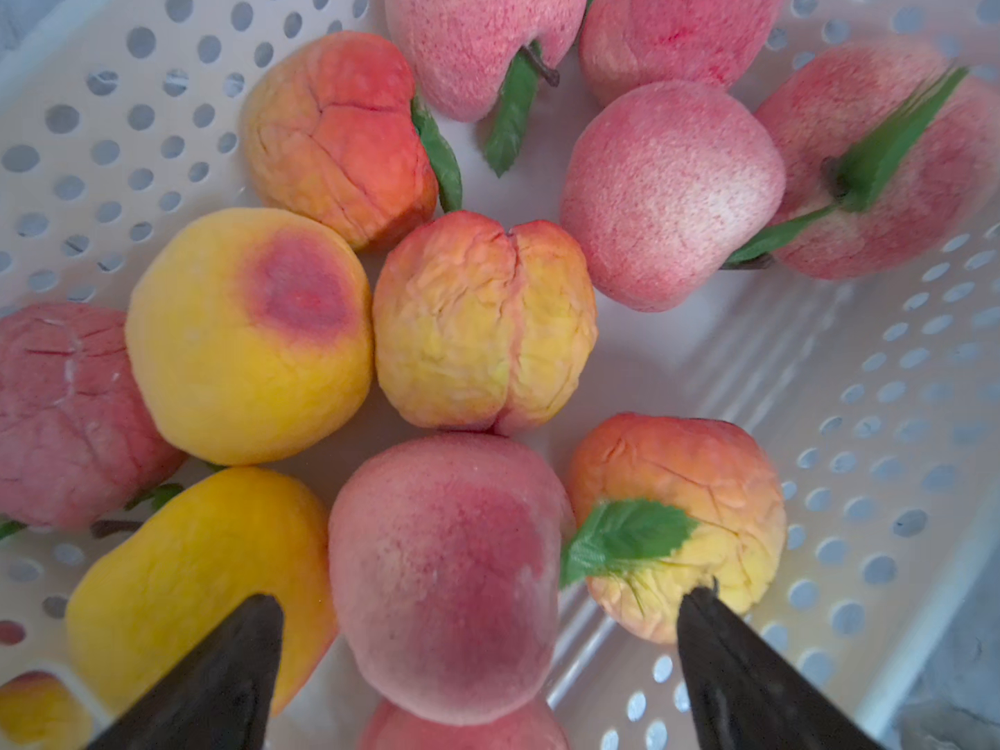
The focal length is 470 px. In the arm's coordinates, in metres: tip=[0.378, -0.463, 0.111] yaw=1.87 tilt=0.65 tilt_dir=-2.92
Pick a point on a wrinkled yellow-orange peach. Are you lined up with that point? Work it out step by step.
Wrinkled yellow-orange peach: pixel (332, 147)
Going straight down, the gripper lands at: (479, 604)
Error right in the image: about -0.043 m
Error up in the image: about 0.112 m
Image right, in the arm's axes = (cos(yaw), sin(yaw)) = (cos(1.87), sin(1.87)) = (-0.295, 0.956)
Image up, in the arm's axes = (-sin(yaw), cos(yaw)) = (-0.956, -0.295)
Move = error right * image right + error up * image up = -0.043 * (-0.295, 0.956) + 0.112 * (-0.956, -0.295) = (-0.094, -0.074) m
Goal = tip + move = (0.378, -0.463) + (-0.094, -0.074) = (0.284, -0.537) m
Length of the move = sqrt((-0.094)^2 + (-0.074)^2) = 0.120 m
Lined up (within 0.02 m)? 0.120 >= 0.02, so no
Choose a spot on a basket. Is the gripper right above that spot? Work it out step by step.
Basket: pixel (897, 381)
Going straight down, the gripper lands at: (479, 604)
Error right in the image: about 0.142 m
Error up in the image: about 0.050 m
Image right, in the arm's axes = (cos(yaw), sin(yaw)) = (cos(1.87), sin(1.87)) = (-0.295, 0.956)
Image up, in the arm's axes = (-sin(yaw), cos(yaw)) = (-0.956, -0.295)
Move = error right * image right + error up * image up = 0.142 * (-0.295, 0.956) + 0.050 * (-0.956, -0.295) = (-0.090, 0.121) m
Goal = tip + move = (0.378, -0.463) + (-0.090, 0.121) = (0.288, -0.342) m
Length of the move = sqrt((-0.090)^2 + 0.121^2) = 0.151 m
Lined up (within 0.02 m)? 0.151 >= 0.02, so no
